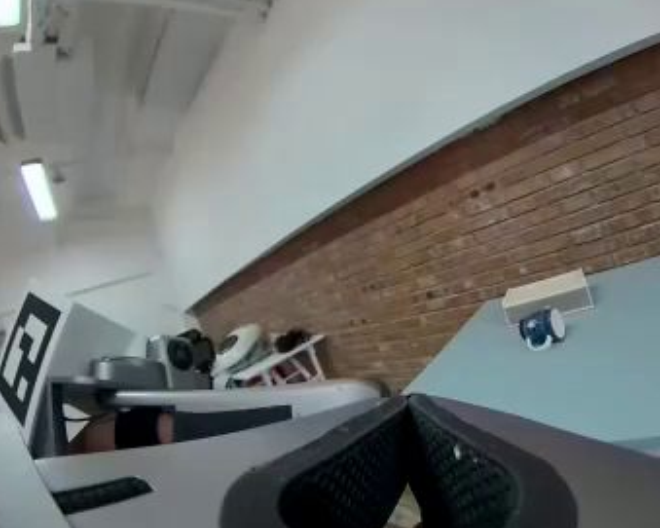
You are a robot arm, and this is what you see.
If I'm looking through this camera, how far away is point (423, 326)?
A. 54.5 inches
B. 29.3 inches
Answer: A
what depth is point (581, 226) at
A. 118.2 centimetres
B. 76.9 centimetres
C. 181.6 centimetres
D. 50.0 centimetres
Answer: B
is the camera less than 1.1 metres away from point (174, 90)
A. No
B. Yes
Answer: A
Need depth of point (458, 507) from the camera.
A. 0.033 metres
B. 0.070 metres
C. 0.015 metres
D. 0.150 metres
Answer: B
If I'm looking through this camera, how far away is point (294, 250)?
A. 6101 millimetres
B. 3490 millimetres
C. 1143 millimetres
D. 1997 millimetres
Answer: D
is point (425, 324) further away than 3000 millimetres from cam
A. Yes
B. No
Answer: B
